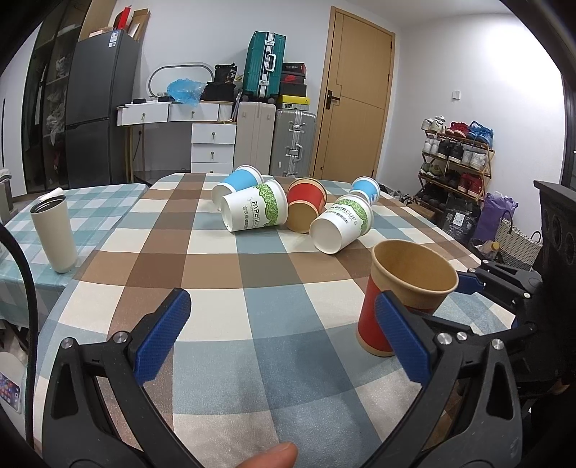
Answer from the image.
(1) How far is the point at (239, 79) located from the point at (374, 48) in m? No need to be exact.
Solution: Approximately 2.3 m
(2) What is the true 3D distance from the point at (318, 140) to the point at (360, 93) in m? No need to be exact.
Solution: Approximately 1.0 m
(3) Work out which of the point at (403, 228) and the point at (166, 63) is closer to the camera.
Solution: The point at (403, 228)
(4) Can you tell how far the point at (239, 79) is from the camera in m? No need to be exact.
Solution: Approximately 1.9 m
(5) What's the length of the vector from the point at (166, 63) to the point at (137, 265) in m? No need to be exact.
Solution: Approximately 2.6 m
(6) Depth reading at the point at (360, 93) in m? No need to be exact.
Solution: Approximately 2.6 m
(7) How far back from the point at (137, 265) is the point at (374, 48) along the optical axis in m? No need to be exact.
Solution: Approximately 2.1 m
(8) What's the camera depth reading for the point at (318, 140) in m? No need to be exact.
Solution: Approximately 2.7 m
